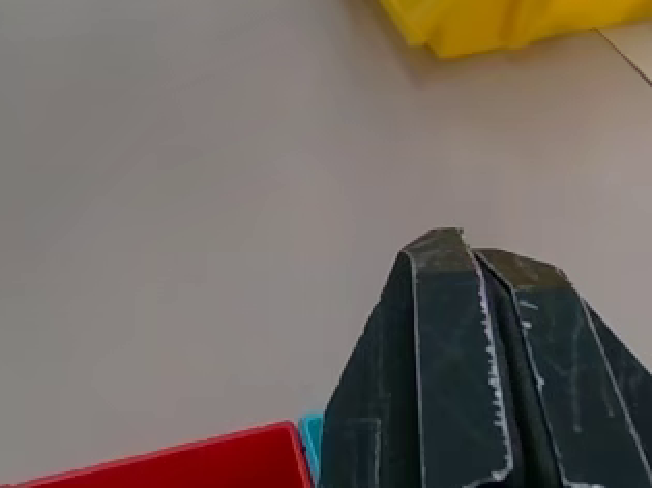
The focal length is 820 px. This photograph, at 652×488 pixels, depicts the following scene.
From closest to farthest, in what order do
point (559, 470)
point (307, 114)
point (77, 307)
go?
point (559, 470) < point (77, 307) < point (307, 114)

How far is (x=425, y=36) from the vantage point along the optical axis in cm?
32.4

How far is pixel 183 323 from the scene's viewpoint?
0.265 metres

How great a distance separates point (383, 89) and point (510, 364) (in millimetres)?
278

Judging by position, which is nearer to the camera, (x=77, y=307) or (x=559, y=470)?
(x=559, y=470)

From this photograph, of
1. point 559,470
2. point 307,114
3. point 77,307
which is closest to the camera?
point 559,470

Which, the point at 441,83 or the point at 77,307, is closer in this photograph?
the point at 77,307

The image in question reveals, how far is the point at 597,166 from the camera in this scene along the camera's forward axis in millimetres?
321

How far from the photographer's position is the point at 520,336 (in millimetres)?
71

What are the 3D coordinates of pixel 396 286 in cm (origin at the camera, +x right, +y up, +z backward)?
(0.7, -0.4, -7.7)

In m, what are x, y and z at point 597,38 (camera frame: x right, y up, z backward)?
(0.127, 0.097, -0.371)

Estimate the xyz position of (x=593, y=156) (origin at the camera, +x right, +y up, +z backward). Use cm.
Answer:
(10.9, 3.6, -32.4)

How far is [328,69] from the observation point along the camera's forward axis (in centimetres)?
34.3

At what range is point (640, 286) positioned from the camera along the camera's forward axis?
0.943 feet

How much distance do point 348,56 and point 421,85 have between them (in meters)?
0.034

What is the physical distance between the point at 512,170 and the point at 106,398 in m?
0.169

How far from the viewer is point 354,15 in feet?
1.200

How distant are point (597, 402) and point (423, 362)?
0.014 metres

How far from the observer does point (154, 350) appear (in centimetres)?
25.9

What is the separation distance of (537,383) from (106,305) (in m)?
0.220

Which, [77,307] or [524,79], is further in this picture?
[524,79]

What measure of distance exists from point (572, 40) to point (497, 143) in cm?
8.4

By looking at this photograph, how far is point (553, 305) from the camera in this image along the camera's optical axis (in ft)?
0.241
